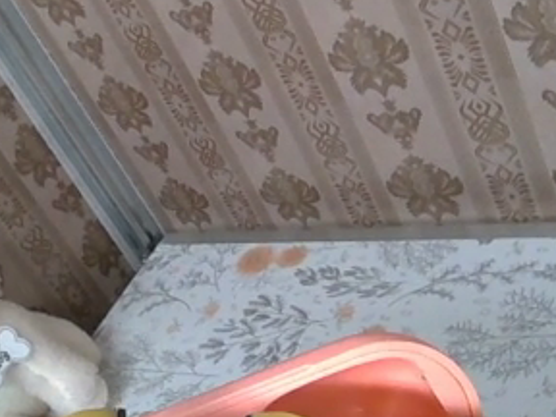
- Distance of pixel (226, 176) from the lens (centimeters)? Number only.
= 78
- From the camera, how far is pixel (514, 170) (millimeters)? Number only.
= 629
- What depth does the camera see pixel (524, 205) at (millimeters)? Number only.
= 649
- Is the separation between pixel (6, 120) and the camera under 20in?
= No
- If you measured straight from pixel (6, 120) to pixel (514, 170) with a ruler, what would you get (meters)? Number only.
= 0.49
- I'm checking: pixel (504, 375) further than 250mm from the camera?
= Yes
